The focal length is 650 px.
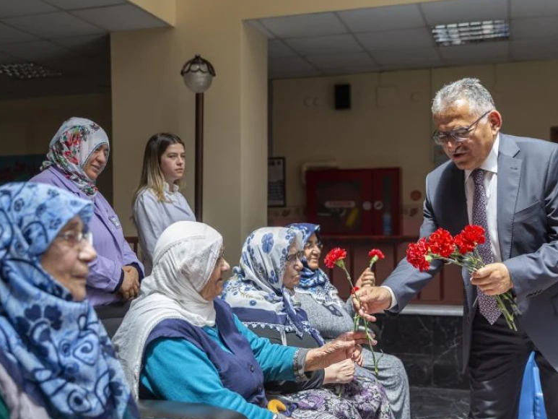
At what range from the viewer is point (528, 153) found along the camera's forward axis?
2.00 meters

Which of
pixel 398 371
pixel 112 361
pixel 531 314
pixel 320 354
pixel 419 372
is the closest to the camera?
pixel 112 361

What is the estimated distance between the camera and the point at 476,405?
2139mm

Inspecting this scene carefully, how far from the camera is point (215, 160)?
16.2 ft

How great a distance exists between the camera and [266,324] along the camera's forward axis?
276 cm

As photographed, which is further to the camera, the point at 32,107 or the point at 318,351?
the point at 32,107

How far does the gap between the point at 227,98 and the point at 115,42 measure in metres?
1.04

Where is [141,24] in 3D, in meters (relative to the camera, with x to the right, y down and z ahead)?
(-1.02, -1.38, 4.89)

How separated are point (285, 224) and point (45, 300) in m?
5.91

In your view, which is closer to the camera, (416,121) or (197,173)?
(197,173)

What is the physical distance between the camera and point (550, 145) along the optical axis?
2.00 metres

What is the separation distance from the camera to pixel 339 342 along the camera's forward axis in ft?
7.56

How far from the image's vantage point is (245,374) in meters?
2.09

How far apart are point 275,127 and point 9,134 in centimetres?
323

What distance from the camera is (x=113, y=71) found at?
16.9ft

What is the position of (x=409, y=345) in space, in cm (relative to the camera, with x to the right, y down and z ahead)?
(93, 97, 462)

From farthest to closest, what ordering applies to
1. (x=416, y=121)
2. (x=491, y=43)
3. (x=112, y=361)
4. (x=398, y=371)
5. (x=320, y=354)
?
(x=416, y=121)
(x=491, y=43)
(x=398, y=371)
(x=320, y=354)
(x=112, y=361)

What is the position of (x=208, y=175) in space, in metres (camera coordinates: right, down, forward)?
(-0.53, -0.26, 4.94)

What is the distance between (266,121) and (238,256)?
1183mm

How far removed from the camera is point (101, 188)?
7594mm

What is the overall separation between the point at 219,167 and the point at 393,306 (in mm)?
2912

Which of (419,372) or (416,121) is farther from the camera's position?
(416,121)

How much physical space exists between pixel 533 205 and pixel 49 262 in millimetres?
1392
